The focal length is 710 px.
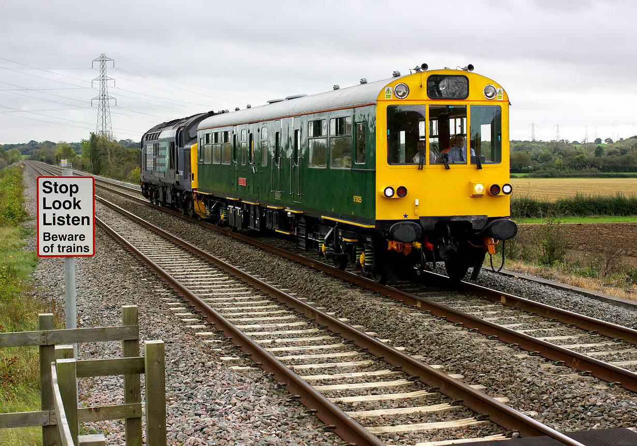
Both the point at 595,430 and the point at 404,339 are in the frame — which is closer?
the point at 595,430

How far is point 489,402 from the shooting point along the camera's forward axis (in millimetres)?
5961

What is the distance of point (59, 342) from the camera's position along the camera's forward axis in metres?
4.66

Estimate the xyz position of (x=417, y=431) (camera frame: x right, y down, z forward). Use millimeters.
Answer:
(794, 1678, 5703)

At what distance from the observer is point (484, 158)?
11.6m

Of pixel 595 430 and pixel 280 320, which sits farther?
pixel 280 320

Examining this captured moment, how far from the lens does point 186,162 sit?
2580cm

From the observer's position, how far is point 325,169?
43.9 feet

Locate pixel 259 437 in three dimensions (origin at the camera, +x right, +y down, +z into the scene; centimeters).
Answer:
(-46, 168, 554)

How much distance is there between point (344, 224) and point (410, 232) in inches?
85.1

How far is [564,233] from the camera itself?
62.7ft

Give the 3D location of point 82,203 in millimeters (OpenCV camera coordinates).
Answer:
(-1923, -163, 5777)

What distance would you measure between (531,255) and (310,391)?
1373 cm

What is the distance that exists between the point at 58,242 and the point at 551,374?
4746 mm

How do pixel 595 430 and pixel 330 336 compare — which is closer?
pixel 595 430

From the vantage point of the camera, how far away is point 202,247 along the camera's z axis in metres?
18.9

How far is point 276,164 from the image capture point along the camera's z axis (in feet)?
54.1

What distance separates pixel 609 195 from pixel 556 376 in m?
39.1

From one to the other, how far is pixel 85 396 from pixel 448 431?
328 cm

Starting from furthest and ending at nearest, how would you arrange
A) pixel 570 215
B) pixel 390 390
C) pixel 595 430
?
pixel 570 215
pixel 390 390
pixel 595 430

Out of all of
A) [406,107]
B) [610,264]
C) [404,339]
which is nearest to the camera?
[404,339]

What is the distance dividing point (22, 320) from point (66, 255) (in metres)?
4.84

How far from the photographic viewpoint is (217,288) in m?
12.6
